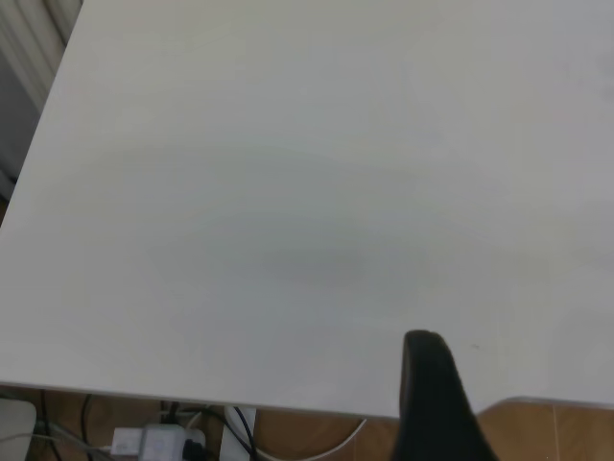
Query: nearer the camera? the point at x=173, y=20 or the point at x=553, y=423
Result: The point at x=173, y=20.
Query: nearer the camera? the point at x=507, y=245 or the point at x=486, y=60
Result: The point at x=507, y=245.
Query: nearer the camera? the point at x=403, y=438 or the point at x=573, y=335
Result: The point at x=403, y=438.
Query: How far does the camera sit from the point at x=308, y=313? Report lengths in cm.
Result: Roughly 49cm.
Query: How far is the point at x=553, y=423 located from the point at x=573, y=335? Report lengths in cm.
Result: Roughly 106cm.
